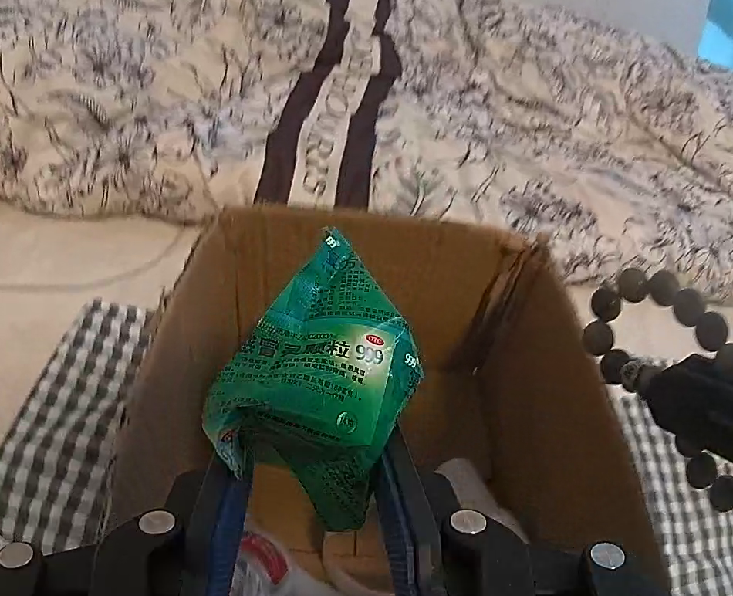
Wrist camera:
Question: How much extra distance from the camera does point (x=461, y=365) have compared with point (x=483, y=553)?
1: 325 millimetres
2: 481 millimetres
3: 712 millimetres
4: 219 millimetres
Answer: 1

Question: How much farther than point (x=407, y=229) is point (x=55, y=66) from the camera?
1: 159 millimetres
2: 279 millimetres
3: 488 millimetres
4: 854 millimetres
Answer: 1

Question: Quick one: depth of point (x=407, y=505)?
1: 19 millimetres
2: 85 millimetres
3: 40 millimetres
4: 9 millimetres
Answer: 2

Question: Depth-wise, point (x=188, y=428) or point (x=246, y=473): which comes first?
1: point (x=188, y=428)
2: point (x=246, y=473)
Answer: 2

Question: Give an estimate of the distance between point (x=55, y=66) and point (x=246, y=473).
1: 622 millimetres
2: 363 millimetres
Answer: 1

